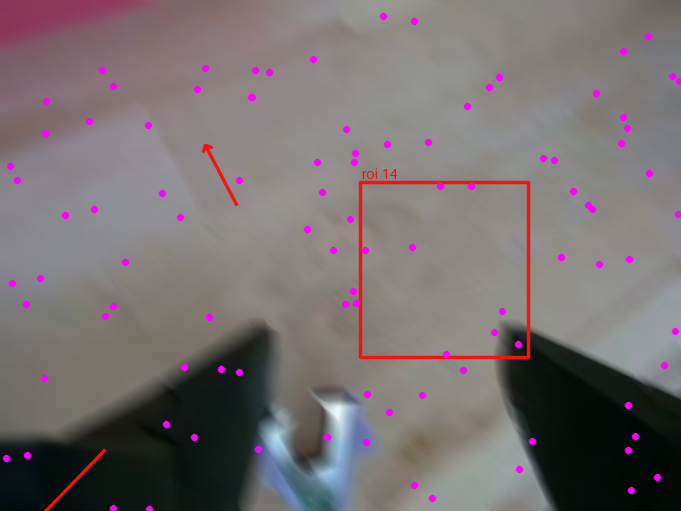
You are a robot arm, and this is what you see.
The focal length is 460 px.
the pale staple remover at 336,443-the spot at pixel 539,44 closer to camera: The pale staple remover at 336,443
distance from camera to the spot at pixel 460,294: 8.8in
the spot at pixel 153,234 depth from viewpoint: 6.8in
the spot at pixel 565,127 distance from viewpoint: 9.7in
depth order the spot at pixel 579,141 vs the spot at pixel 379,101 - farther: The spot at pixel 579,141
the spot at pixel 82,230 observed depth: 6.5in
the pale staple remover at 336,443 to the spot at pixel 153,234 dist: 4.3in
